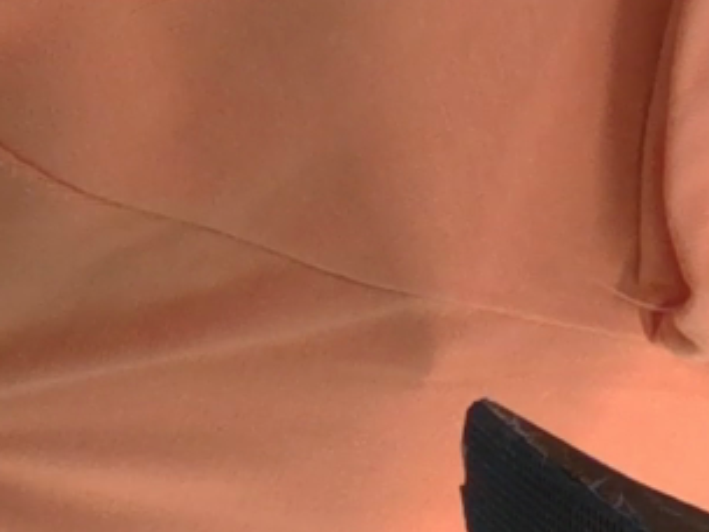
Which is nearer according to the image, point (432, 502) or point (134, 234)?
point (134, 234)

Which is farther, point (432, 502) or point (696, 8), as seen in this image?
point (432, 502)

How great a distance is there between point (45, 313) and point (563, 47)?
83 millimetres

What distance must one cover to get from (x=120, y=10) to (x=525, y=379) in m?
0.097

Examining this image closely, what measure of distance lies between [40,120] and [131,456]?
0.199 ft

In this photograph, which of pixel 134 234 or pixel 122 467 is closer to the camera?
pixel 134 234

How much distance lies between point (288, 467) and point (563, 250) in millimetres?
58

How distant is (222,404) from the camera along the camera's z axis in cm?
15.9

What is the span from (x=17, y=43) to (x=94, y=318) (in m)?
0.041

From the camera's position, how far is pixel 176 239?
0.139 m

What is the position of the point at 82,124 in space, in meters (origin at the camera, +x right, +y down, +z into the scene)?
(-0.035, -0.018, 0.125)

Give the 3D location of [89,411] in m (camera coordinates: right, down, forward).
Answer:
(-0.040, 0.022, 0.148)

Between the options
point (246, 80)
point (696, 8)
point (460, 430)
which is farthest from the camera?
point (460, 430)

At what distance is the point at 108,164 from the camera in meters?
0.129

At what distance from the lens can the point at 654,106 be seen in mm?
164

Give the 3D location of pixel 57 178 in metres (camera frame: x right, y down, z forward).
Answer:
(-0.038, -0.011, 0.125)

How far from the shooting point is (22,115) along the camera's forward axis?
0.393ft

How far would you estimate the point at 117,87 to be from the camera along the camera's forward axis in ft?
0.412

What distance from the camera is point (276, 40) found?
0.134 meters

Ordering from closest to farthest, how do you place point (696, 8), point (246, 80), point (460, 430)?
point (246, 80) → point (696, 8) → point (460, 430)

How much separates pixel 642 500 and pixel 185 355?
68 millimetres

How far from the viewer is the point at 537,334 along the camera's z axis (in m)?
0.175

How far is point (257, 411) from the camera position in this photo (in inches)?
6.39
